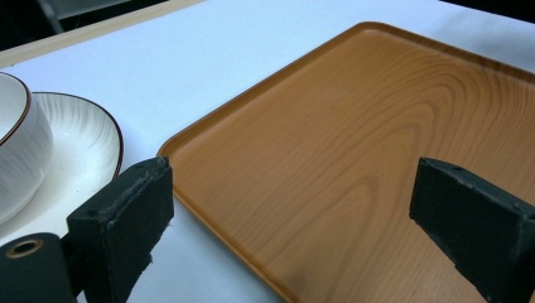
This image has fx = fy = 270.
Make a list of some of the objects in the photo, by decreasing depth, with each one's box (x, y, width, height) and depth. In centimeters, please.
- brown wooden tray: [159, 23, 376, 279], 21.9 cm
- white plate: [0, 92, 122, 153], 21.9 cm
- white bowl: [0, 73, 53, 152], 14.8 cm

